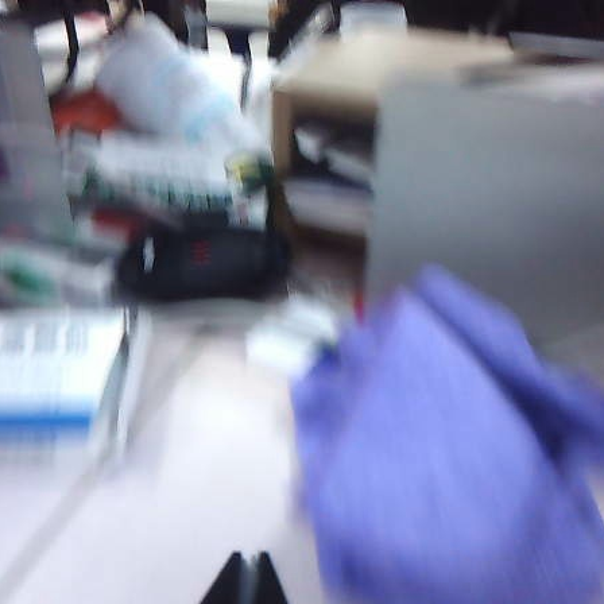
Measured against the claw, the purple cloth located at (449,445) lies right.
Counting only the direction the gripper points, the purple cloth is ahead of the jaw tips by 11.7 cm.
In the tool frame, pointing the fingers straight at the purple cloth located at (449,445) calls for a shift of 6.2 cm to the right and 8.3 cm down.
